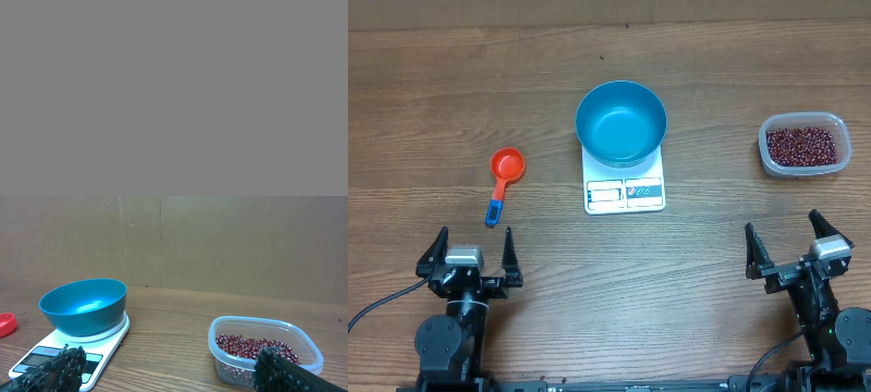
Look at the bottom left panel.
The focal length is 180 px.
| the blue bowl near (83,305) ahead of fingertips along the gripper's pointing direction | 31 cm |
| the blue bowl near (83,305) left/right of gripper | left |
